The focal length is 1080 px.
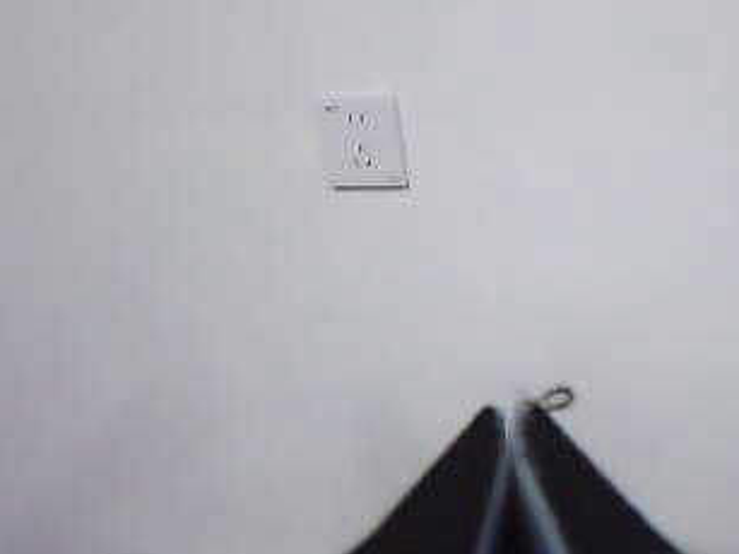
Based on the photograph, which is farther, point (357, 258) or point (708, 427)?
point (357, 258)

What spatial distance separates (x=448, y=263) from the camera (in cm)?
101.5

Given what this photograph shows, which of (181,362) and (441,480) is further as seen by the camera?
(181,362)

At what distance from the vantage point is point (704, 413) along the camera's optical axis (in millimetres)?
936

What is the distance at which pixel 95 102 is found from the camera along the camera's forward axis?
115.5 cm

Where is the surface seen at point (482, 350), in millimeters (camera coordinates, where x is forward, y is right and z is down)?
(1028, 107, 70)

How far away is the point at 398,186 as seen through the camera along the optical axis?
101.4 centimetres

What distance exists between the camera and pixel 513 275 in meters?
0.985

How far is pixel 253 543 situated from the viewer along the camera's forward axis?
49.26 inches

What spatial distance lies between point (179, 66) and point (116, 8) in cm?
8.6

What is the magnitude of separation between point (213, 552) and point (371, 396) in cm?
31.6

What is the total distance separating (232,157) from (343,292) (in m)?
0.173

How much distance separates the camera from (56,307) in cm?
127.6

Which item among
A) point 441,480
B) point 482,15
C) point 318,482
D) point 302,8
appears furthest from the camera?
point 318,482

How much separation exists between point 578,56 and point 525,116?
7.3cm

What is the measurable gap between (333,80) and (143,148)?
9.52 inches

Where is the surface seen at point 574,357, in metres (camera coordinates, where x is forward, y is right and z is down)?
(0.982, 0.186, 0.075)

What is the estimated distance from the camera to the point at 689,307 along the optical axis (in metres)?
0.911

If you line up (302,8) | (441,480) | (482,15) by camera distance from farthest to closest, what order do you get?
(302,8)
(482,15)
(441,480)

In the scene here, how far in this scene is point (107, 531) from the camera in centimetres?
135.7

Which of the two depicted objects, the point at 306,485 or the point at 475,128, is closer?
the point at 475,128

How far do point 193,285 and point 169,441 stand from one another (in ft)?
0.654

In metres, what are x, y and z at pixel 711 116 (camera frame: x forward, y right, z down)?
(0.849, 0.276, -0.130)
